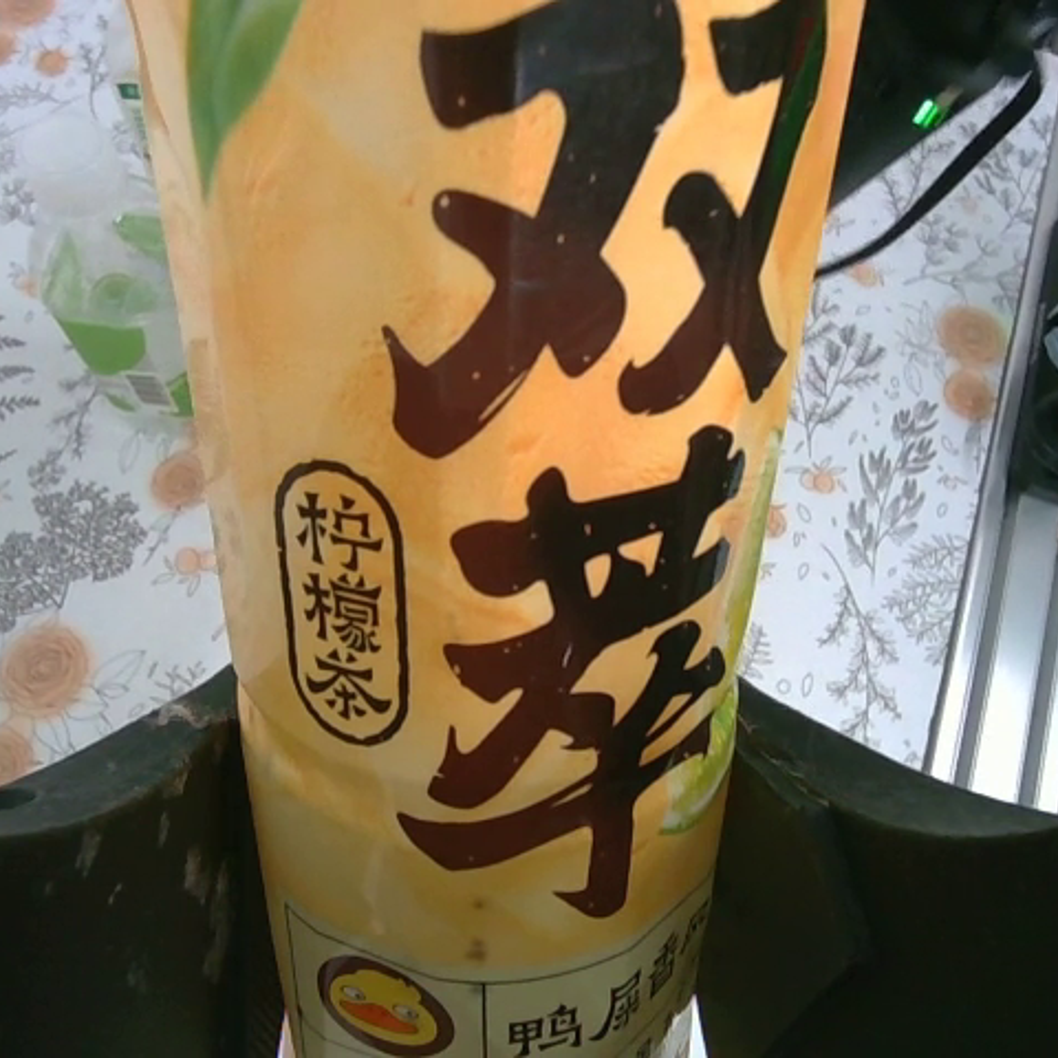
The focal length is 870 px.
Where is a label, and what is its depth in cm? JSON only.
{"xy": [366, 1003], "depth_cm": 8.8}
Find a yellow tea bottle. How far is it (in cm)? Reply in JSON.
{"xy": [494, 243], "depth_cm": 5.4}
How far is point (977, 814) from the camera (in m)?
0.068
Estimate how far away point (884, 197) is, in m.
0.513
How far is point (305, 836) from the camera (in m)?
0.082
